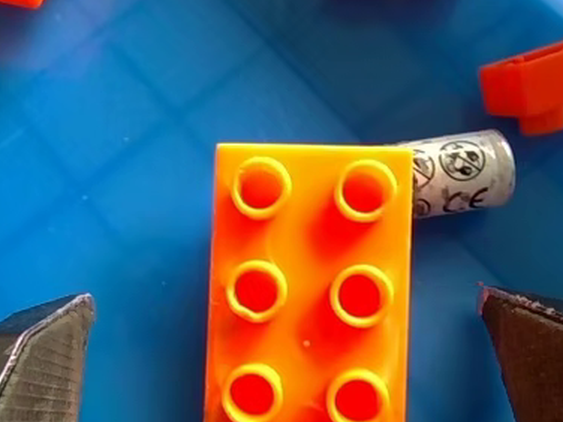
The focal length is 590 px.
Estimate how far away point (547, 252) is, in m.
0.106
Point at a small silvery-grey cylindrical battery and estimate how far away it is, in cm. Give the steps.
Pixel: (464, 172)
Opposite edges: (454, 135), (465, 210)
Size in the image = sqrt((465 - 454)^2 + (210 - 135)^2) = 76 px
Actual size: about 1.4 cm
Depth = focal length * actual size / size in the image = 590 * 1.4 / 76 = 10.9 cm
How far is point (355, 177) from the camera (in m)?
0.091
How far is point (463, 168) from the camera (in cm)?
10.3
